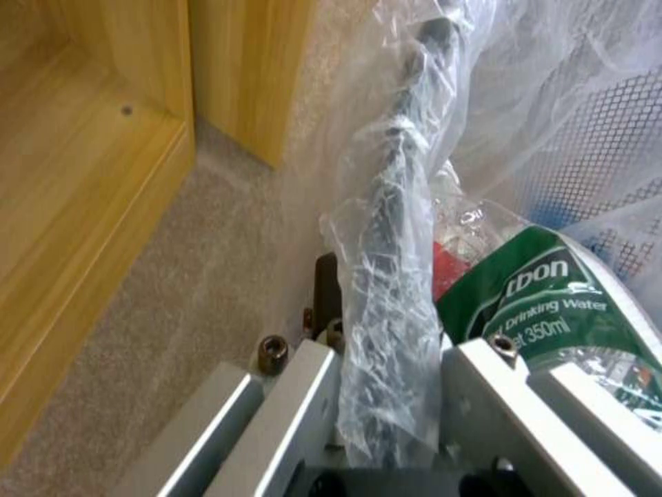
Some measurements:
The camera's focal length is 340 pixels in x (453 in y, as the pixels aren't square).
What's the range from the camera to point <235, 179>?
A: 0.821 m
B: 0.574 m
B
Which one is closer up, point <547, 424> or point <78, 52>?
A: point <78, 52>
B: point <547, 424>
B
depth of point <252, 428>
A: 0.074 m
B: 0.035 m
A
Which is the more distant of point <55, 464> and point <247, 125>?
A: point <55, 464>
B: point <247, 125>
B
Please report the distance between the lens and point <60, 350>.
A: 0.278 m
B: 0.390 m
B
